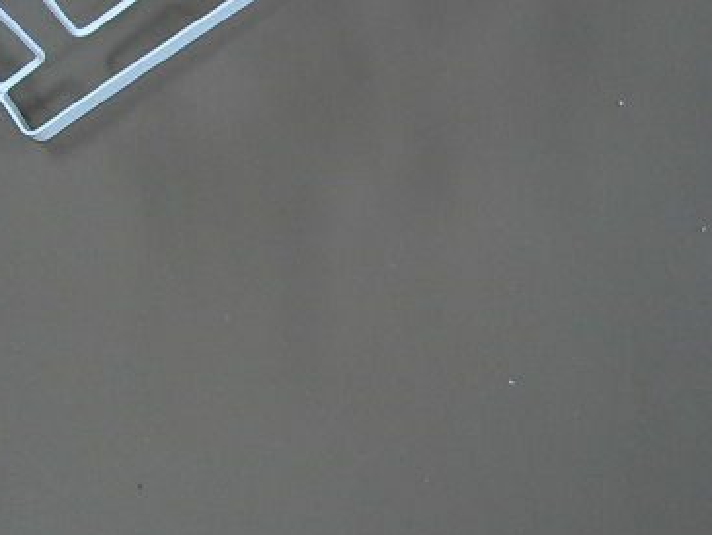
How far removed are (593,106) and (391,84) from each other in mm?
90

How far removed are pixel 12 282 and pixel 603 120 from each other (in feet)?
0.88

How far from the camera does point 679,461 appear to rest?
0.39 m

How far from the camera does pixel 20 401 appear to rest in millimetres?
393

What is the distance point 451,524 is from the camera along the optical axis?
392 millimetres

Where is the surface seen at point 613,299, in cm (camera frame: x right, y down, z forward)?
(11.2, 1.4, 39.6)

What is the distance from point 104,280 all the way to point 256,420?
9.0cm

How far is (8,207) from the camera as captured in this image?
397mm

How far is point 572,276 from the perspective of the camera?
39.6cm

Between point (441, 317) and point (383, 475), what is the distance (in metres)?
0.07

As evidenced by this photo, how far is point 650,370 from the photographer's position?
395 millimetres

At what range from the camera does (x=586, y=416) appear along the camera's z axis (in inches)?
15.50

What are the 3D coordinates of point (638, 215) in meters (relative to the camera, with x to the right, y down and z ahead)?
(0.124, -0.023, 0.398)

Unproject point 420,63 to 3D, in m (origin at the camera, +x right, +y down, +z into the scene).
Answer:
(0.029, -0.091, 0.401)

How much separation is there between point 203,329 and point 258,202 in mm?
60

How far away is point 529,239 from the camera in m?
0.40

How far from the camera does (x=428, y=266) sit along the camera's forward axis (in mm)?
397

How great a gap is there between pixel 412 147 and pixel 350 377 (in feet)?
0.34
